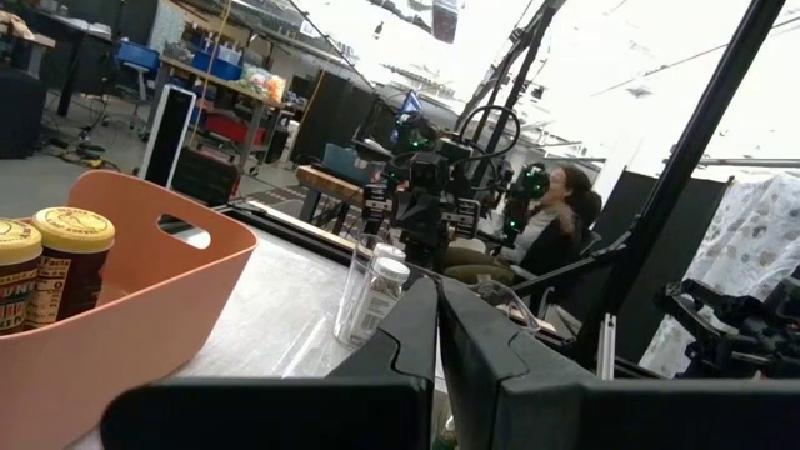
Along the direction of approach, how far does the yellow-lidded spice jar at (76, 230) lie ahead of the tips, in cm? 15.8 centimeters.
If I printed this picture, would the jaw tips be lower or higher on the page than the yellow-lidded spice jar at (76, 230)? Lower.
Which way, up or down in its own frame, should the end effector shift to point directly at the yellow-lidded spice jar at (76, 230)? Down.
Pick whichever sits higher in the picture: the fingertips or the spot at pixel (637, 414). The fingertips.
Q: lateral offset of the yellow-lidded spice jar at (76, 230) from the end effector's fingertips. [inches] Left 9.1 inches.
